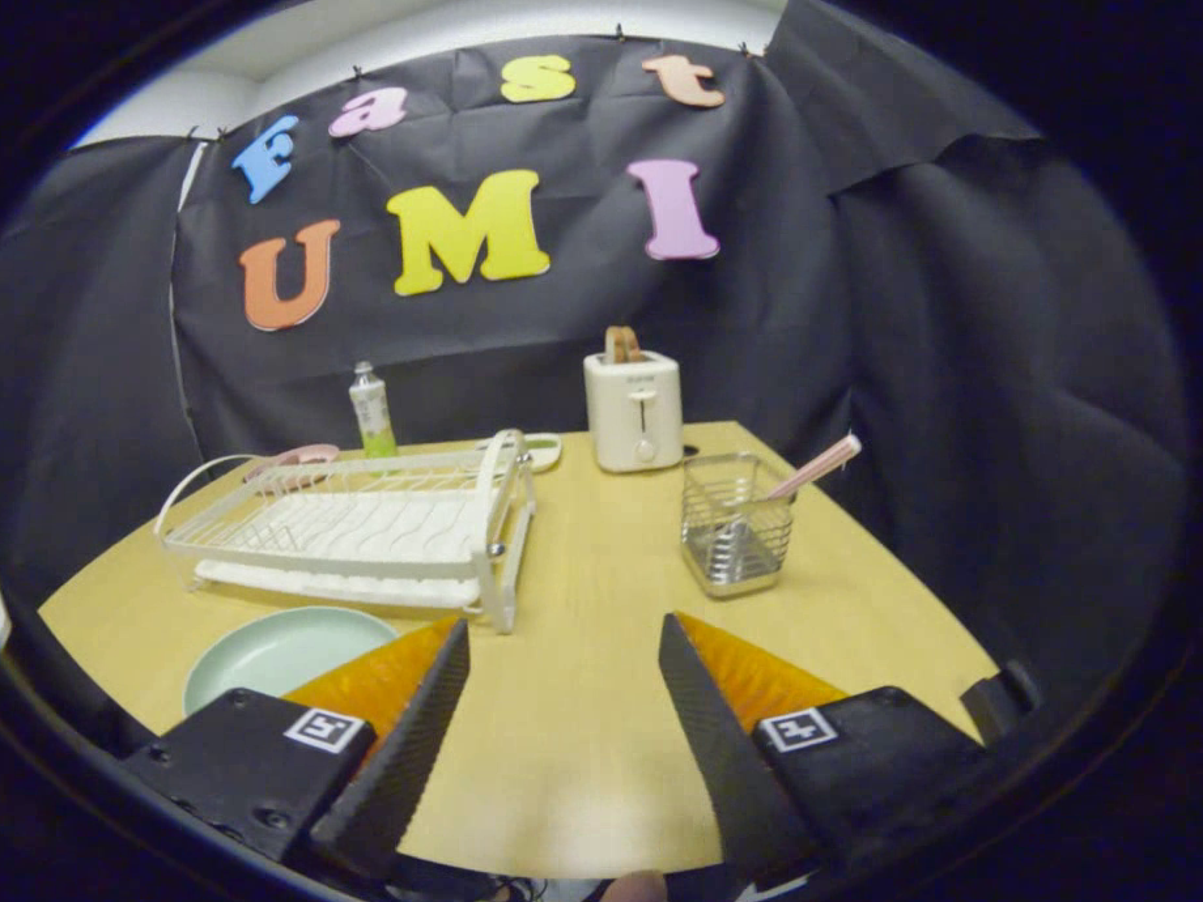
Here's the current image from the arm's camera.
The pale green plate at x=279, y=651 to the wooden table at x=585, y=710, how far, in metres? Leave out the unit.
0.244

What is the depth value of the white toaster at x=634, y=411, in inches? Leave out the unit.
21.7

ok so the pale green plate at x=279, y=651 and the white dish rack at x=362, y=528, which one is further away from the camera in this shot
white dish rack

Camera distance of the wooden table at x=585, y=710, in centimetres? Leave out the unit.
21.0

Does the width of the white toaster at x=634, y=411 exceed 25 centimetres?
no

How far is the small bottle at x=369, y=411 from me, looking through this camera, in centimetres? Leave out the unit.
62.0

